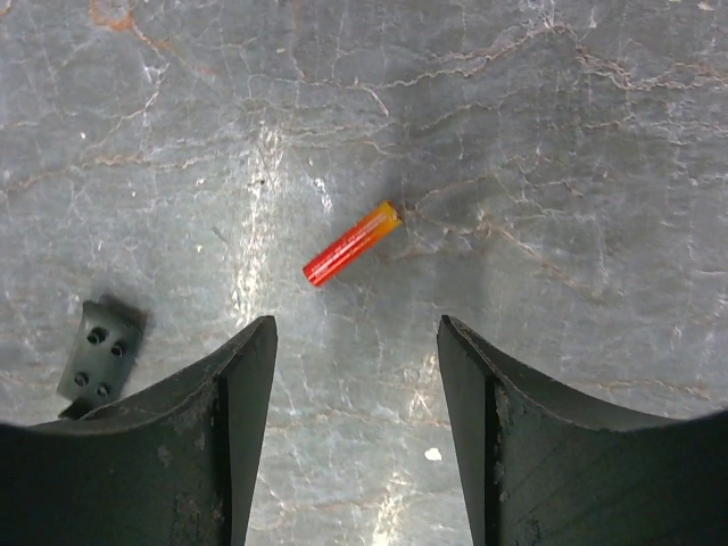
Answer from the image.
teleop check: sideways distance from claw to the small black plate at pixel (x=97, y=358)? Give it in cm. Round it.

Maybe 12 cm to the left.

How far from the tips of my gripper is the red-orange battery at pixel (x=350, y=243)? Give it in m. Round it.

It's 0.03 m.

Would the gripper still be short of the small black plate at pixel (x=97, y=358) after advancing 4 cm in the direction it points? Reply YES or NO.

NO

